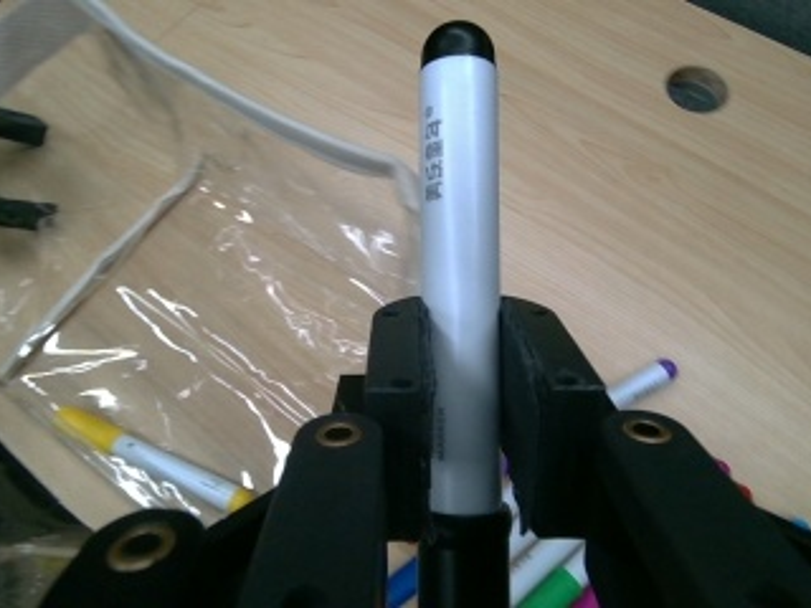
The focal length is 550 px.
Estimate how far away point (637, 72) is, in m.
0.45
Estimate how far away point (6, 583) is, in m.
0.33
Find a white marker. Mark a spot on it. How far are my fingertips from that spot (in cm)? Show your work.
Where the fingertips would meet: at (458, 336), depth ≈ 11.2 cm
White marker: at (457, 89), depth ≈ 10.7 cm
Ahead = object depth − fingertip depth = 10.7 − 11.2 = -0.5 cm
Right of the fingertips ≈ 0.0 cm
Down from the fingertips ≈ -4.8 cm
Distance = √(ahead² + right² + down²) = √((-0.5)² + 0.0² + (-4.8)²) = 4.8 cm
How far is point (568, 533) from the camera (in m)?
0.08
